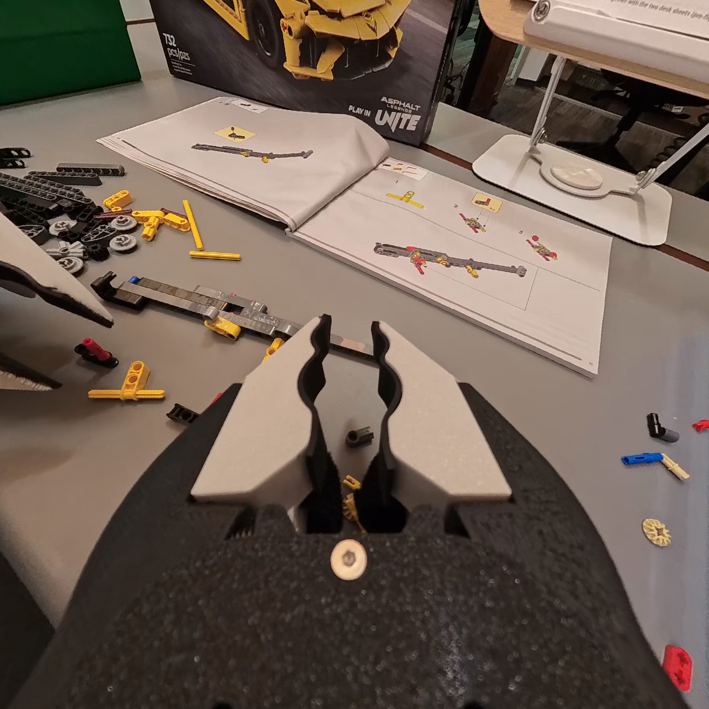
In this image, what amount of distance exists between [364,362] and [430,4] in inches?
14.53

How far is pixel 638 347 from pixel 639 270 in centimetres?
11.0

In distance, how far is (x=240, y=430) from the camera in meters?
0.078

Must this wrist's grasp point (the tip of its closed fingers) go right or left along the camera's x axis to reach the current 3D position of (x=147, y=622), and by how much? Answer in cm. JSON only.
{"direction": "left", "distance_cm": 2.9}

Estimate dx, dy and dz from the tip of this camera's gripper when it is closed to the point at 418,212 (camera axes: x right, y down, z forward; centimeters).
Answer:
(6.5, -12.8, 14.8)

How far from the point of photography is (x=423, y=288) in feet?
0.802

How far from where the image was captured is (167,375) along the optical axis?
0.184m

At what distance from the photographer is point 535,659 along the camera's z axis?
0.040 meters

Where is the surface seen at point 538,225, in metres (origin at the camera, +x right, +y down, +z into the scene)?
(0.193, -0.136, 0.312)

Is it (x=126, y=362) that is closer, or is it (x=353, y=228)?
(x=126, y=362)

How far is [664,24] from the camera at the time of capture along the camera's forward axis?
0.221 m

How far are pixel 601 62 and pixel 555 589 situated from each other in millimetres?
389

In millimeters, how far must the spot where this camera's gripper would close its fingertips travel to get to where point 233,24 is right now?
464

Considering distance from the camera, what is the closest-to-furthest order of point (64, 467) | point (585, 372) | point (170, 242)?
point (64, 467), point (585, 372), point (170, 242)

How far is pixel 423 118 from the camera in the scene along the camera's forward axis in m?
0.364

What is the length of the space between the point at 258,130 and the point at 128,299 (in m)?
0.289

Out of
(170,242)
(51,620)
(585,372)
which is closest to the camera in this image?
(51,620)

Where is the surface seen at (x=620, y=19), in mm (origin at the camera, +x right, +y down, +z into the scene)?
(206, -259, 230)

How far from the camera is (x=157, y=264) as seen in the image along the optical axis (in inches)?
9.23

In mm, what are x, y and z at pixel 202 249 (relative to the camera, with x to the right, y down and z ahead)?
(-126, -87, 248)

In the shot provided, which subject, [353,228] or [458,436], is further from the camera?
[353,228]

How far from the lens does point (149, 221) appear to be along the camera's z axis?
0.820ft

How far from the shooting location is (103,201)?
270mm

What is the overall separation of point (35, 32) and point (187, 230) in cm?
32.5

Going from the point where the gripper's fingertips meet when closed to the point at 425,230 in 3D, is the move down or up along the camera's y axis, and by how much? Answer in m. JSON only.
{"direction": "up", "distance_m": 0.105}

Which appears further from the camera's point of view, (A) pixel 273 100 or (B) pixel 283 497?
(A) pixel 273 100

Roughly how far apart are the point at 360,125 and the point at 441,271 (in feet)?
0.717
